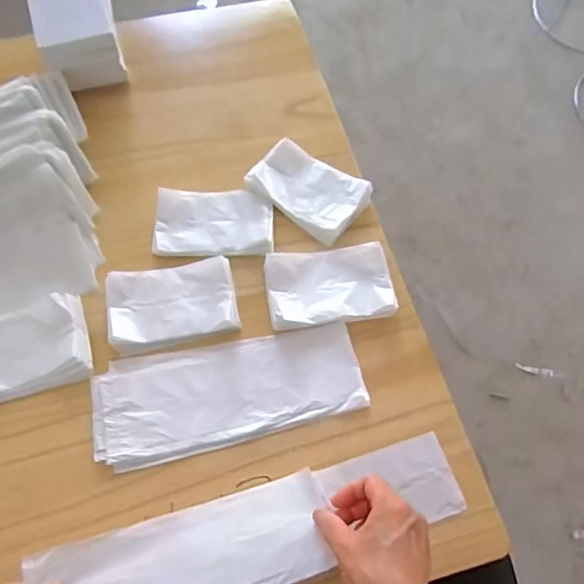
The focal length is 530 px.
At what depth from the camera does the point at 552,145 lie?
1.298 metres

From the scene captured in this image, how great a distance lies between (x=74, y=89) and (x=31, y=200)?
17.4 cm

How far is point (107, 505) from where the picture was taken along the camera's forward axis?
0.471 meters

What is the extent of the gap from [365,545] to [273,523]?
9.8 cm

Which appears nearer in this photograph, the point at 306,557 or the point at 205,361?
the point at 306,557

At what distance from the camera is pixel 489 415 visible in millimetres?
996

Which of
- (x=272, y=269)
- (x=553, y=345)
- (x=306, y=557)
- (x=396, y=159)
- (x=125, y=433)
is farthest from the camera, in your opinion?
(x=396, y=159)

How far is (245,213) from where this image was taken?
1.976 ft

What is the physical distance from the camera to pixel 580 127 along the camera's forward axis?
129.9cm

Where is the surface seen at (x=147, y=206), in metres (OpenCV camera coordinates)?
(-0.166, -0.098, 0.605)

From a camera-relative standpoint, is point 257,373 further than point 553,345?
No

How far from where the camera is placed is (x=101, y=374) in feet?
1.690

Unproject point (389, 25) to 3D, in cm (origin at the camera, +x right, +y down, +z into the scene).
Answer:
(25.6, -69.5, 137.5)

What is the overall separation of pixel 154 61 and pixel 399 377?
20.33 inches

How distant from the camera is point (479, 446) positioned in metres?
0.975

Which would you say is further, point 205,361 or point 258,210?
point 258,210

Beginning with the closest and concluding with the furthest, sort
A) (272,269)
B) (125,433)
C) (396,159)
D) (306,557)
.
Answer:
(306,557), (125,433), (272,269), (396,159)

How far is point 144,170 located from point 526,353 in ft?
2.703

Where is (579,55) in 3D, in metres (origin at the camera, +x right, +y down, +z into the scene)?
(0.727, -0.598, 1.333)

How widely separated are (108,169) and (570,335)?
3.065 ft

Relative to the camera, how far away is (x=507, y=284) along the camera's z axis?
1102mm

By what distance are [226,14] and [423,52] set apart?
0.803 m

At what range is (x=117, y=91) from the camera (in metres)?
0.674
